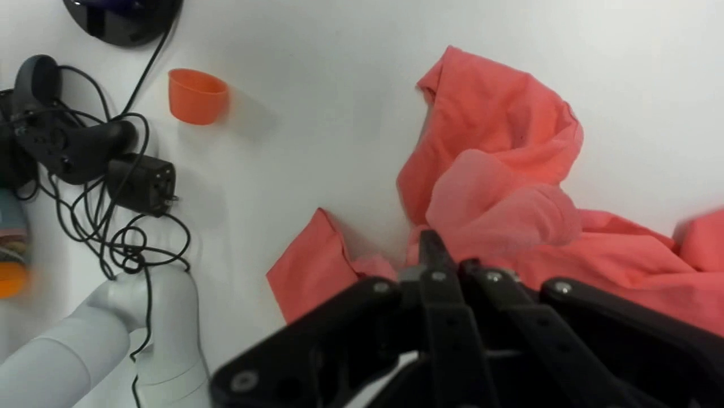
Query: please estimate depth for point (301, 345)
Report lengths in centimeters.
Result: approximately 9.6 centimeters
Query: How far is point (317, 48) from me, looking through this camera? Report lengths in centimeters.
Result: approximately 41.9 centimeters
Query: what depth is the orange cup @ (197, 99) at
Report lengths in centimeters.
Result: approximately 41.7 centimeters
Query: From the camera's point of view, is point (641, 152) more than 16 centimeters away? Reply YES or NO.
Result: YES
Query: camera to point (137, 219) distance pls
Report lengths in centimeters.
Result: approximately 52.6 centimeters
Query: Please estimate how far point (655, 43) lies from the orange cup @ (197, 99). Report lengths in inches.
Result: approximately 16.4 inches
